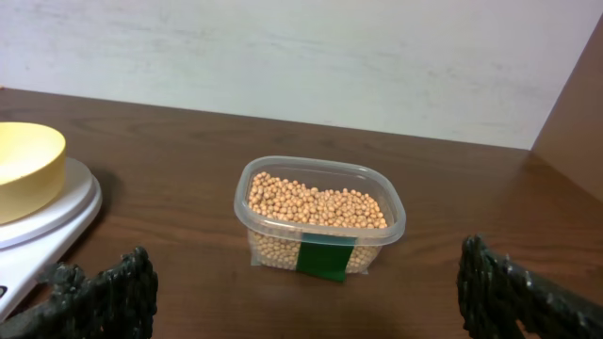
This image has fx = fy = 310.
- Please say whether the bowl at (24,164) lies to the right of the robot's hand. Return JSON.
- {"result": false}
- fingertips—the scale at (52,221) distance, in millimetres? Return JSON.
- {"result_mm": 278}
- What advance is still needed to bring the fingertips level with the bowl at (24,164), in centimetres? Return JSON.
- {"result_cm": 20.2}
